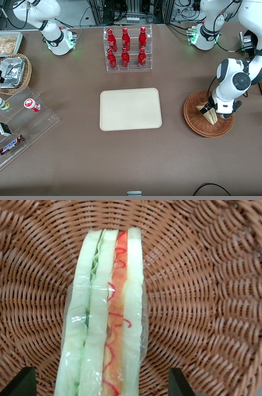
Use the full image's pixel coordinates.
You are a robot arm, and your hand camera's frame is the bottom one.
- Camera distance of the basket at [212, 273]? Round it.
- The basket at [212, 273] has a depth from the camera of 9 inches.
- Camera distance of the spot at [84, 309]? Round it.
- The spot at [84, 309] has a depth from the camera of 6 inches.
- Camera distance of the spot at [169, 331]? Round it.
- The spot at [169, 331] has a depth from the camera of 9 inches.
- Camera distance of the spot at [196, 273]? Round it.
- The spot at [196, 273] has a depth from the camera of 9 inches.
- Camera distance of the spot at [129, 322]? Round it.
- The spot at [129, 322] has a depth from the camera of 6 inches.
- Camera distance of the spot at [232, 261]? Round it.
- The spot at [232, 261] has a depth from the camera of 8 inches.
